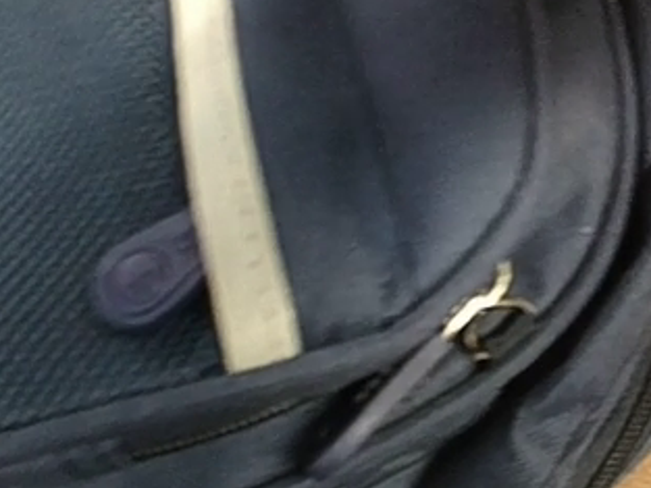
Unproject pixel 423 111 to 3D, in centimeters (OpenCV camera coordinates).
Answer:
(1.5, -2.0, 10.5)

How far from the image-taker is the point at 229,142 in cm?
9.9

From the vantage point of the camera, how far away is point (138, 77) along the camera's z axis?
0.10 meters

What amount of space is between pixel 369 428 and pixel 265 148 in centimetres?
4.5

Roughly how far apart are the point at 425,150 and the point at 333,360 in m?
0.03

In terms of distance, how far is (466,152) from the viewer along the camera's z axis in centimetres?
10.4

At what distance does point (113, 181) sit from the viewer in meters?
0.10

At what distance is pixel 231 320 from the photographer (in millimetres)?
91

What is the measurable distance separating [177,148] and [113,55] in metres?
0.02

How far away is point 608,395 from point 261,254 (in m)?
0.07

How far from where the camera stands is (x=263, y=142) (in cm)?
10.0

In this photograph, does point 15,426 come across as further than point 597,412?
No

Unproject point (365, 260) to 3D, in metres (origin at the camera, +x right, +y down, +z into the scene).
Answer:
(0.005, 0.002, 0.096)

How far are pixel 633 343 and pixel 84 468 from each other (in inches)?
3.78

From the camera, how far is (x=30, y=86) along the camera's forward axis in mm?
107

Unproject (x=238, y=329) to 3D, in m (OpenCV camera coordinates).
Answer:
(-0.011, 0.011, 0.091)

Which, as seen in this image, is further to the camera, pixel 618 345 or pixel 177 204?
pixel 618 345

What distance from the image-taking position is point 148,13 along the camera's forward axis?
110 mm

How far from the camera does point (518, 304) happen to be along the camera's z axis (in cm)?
10.8

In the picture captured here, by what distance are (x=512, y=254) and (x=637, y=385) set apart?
4.3 cm

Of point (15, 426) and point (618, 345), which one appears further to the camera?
point (618, 345)
